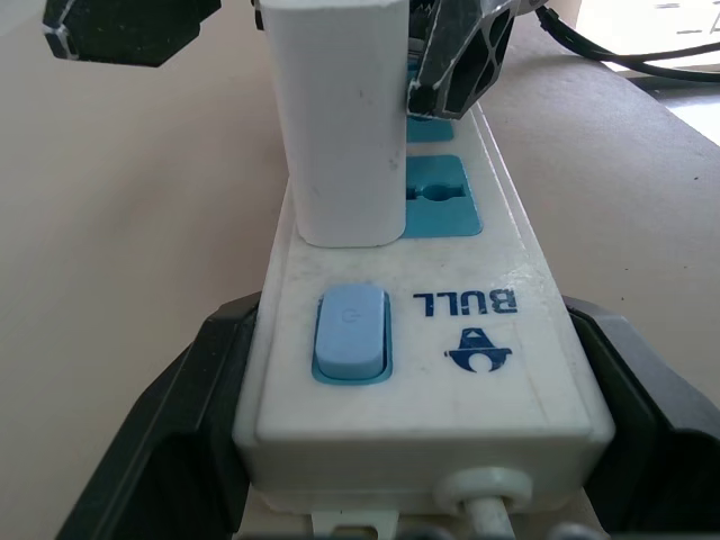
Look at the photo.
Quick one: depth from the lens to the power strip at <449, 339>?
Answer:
approximately 7.3 cm
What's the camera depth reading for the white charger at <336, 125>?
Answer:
approximately 7.5 cm
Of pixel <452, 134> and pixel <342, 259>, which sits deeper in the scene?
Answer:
pixel <452, 134>
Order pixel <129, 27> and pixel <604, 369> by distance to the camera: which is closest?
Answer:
pixel <604, 369>
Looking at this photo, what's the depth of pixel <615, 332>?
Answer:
approximately 7.3 cm
